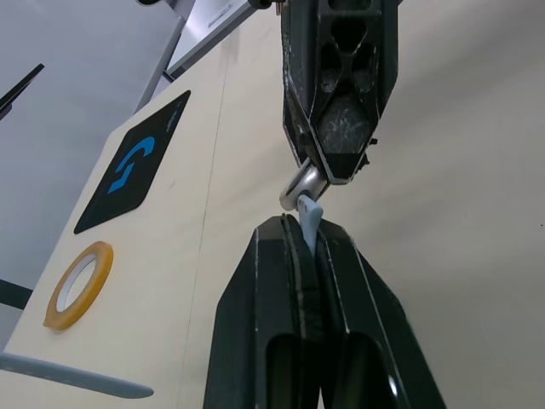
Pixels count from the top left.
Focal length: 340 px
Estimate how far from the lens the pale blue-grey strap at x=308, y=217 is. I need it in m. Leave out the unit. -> 0.08
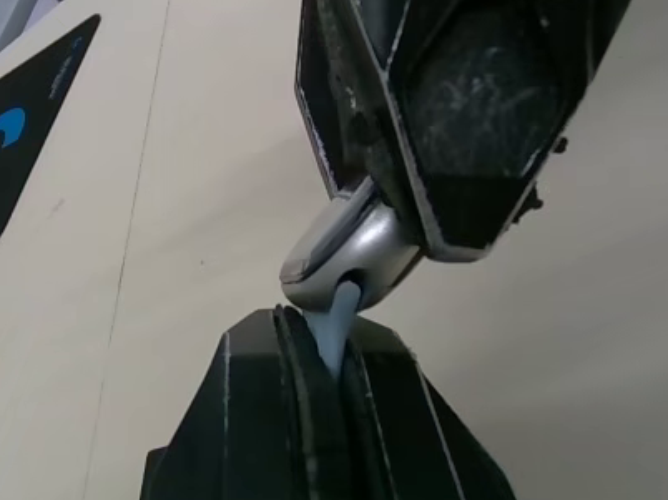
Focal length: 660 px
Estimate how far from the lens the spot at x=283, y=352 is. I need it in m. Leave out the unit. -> 0.07
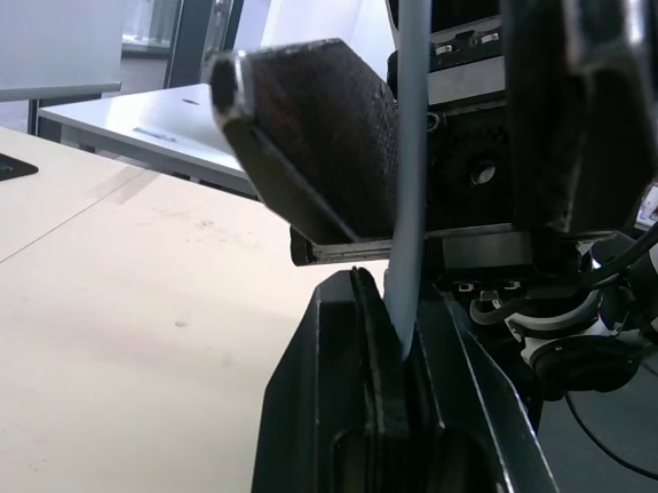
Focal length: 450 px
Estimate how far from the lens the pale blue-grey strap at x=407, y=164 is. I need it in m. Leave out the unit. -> 0.06
